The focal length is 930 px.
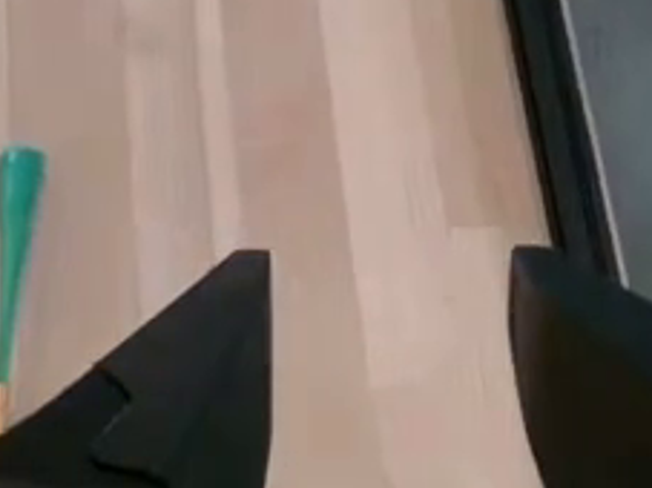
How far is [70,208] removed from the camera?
38.1 centimetres

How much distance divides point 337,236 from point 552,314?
0.324m

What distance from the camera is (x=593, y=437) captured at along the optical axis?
8.5cm

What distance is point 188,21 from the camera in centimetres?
41.4

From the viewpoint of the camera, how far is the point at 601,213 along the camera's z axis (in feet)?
1.440

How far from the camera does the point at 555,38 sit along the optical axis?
0.458 metres

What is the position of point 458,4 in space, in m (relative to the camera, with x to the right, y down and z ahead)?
(0.066, -0.121, 0.459)

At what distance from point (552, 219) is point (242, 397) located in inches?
15.14

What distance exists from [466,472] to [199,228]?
15.3 centimetres

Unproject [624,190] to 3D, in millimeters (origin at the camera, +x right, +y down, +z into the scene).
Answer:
(480, -88, 1508)

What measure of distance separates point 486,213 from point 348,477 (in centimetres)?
13.5

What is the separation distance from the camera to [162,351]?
7.8 centimetres

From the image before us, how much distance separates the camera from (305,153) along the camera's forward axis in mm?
418

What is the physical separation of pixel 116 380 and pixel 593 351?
0.134 feet

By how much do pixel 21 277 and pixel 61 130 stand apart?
64 mm

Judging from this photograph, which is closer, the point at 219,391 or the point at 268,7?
the point at 219,391

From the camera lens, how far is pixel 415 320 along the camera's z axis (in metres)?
0.417

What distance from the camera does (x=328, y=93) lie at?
1.402 feet

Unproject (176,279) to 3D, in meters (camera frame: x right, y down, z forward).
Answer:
(-0.062, 0.014, 0.389)
